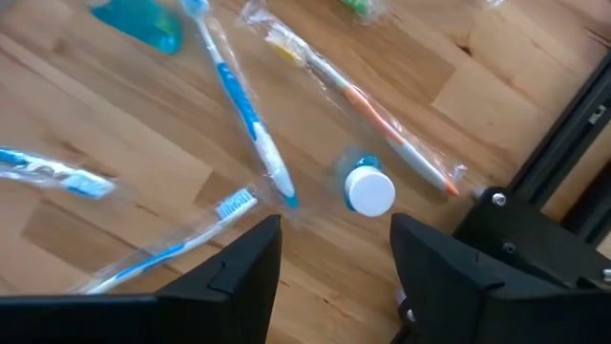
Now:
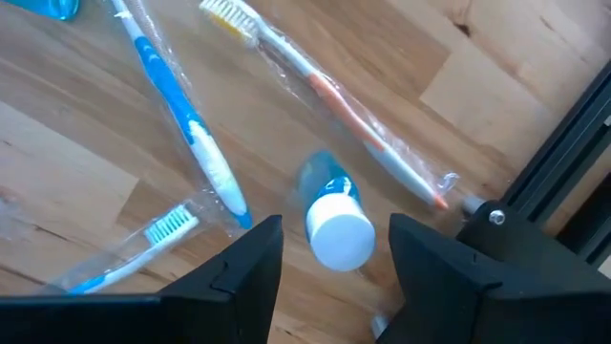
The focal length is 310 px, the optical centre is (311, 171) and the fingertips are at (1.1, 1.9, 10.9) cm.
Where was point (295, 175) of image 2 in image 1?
[332, 165]
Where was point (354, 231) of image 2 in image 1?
[381, 187]
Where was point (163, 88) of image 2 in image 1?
[236, 99]
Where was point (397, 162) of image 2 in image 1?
[414, 155]
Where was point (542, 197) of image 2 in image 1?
[540, 184]
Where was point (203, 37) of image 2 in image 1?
[266, 61]
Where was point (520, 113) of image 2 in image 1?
[518, 115]
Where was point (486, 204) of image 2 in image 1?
[489, 189]
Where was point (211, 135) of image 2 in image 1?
[269, 133]
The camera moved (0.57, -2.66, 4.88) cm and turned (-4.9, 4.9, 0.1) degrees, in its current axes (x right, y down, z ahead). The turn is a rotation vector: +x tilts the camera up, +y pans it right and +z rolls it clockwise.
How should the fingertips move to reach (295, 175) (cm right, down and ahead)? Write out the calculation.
Match in image 1: (332, 165)
Lens distortion: small
With the camera's turn undone = (332, 165) rotated by (4.9, -4.9, -0.1) degrees = (305, 138)
Shift in y = 138 - 175 = -37 px
Pixels from centre = 138 - 171 = -33 px
Depth = (focal length * move down - pixels from centre * move ahead) / shift = (310 * (-2.66) - (-33) * 4.88) / (-37) = (-824.6 - (-161.04)) / (-37) = -663.56 / (-37) = 17.9 cm
Right of the camera = (x - centre x) * depth / focal length = (295 - 311) * 17.9 / 310 = -0.9 cm
Down from the camera = (y - centre y) * depth / focal length = (175 - 171) * 17.9 / 310 = 0.2 cm
From the fingertips = (right, down, depth) - fingertips = (-0.9, 0.2, 17.9) - (1.1, 1.9, 10.9) = (-2.0, -1.7, 7.0) cm
Between the fingers? no
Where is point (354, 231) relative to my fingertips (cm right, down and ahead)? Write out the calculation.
Match in image 1: (381, 187)
Lens distortion: small
With the camera's turn undone = (381, 187) rotated by (4.9, -4.9, -0.1) degrees = (354, 160)
Shift in y = 160 - 231 = -71 px
Pixels from centre = 160 - 171 = -11 px
Depth = (focal length * move down - pixels from centre * move ahead) / shift = (310 * (-2.66) - (-11) * 4.88) / (-71) = (-824.6 - (-53.68)) / (-71) = -770.92 / (-71) = 10.9 cm
Right of the camera = (x - centre x) * depth / focal length = (354 - 311) * 10.9 / 310 = 1.5 cm
Down from the camera = (y - centre y) * depth / focal length = (231 - 171) * 10.9 / 310 = 2.1 cm
From the fingertips = (right, down, depth) - fingertips = (1.5, 2.1, 10.9) - (1.1, 1.9, 10.9) = (0.4, 0.2, 0.0) cm
Between the fingers? yes
